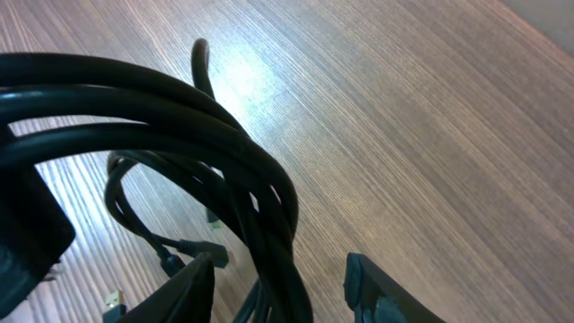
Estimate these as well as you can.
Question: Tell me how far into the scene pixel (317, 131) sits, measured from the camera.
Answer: approx. 31.8 cm

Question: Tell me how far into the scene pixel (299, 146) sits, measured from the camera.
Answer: approx. 31.3 cm

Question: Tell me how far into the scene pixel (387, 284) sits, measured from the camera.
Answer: approx. 7.1 cm

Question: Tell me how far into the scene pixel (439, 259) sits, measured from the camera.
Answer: approx. 27.3 cm

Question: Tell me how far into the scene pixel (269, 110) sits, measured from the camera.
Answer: approx. 32.8 cm

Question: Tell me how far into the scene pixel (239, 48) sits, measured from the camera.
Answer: approx. 35.5 cm

